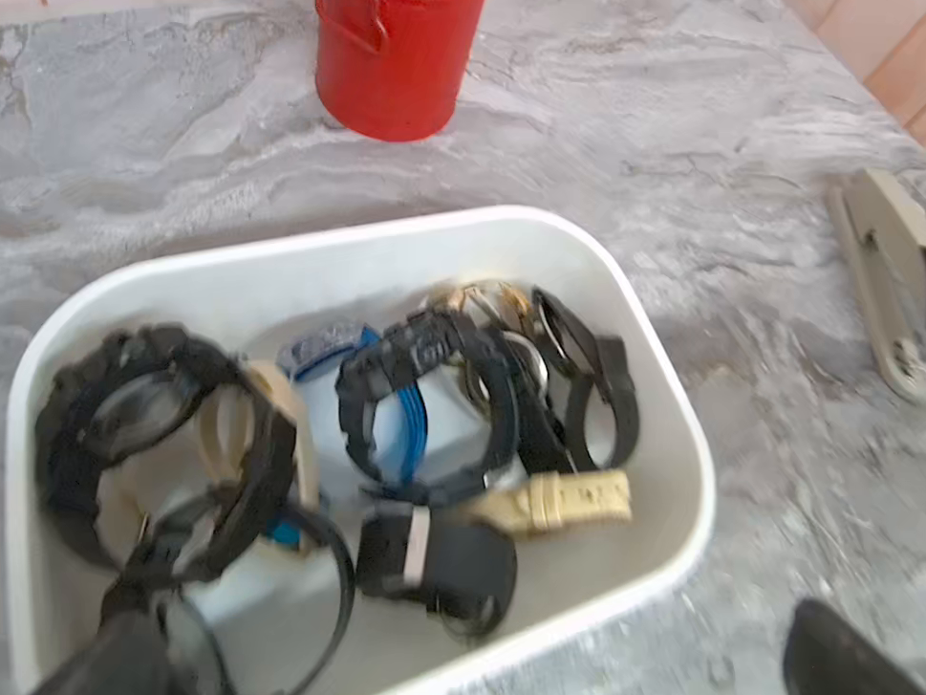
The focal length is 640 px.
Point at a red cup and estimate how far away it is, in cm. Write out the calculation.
Location: (396, 10)
Opposite edges: (316, 9), (469, 51)
Size in the image = √((469 − 316)² + (51 − 9)²) = 159 px
True size ≈ 8.2 cm
Depth = focal length × true size ÷ size in the image = 640 × 8.2 ÷ 159 = 33.0 cm
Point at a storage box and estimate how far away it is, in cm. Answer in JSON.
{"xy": [249, 293], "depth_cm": 26.7}
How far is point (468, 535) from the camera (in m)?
0.217
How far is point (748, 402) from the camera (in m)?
0.355
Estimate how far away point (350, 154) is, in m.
0.375
